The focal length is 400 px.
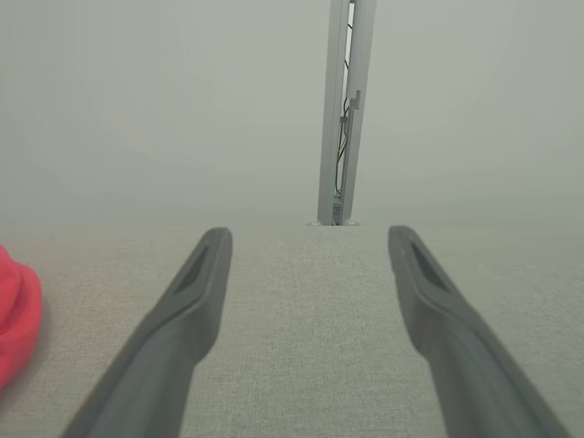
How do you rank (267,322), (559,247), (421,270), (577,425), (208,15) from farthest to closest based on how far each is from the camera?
(208,15) → (559,247) → (267,322) → (577,425) → (421,270)

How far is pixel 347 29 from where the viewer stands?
66.9cm

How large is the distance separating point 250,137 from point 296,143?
0.289 ft

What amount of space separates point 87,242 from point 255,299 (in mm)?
224

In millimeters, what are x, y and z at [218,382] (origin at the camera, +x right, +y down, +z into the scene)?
(-49, 109, 279)

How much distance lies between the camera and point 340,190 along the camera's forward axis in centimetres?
82.2

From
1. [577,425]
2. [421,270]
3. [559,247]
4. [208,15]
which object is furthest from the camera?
[208,15]

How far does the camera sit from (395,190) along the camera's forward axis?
81.4 centimetres

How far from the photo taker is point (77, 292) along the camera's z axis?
36.9 cm

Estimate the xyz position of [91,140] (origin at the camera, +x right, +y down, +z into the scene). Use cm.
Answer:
(-36.4, -14.3, 73.6)

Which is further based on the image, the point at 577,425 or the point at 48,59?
the point at 48,59

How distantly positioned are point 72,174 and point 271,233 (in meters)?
0.487

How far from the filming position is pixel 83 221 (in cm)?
80.9

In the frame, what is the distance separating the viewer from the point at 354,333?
320 millimetres

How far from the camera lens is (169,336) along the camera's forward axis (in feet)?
0.239

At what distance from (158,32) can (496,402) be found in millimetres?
729

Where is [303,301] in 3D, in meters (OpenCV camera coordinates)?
(0.010, 0.073, 0.357)

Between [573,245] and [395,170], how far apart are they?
0.366 m

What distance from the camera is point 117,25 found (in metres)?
0.645

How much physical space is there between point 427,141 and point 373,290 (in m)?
0.486

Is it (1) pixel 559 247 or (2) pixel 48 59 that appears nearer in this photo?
(1) pixel 559 247

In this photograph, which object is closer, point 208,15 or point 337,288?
point 337,288

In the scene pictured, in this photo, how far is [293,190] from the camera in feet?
2.607
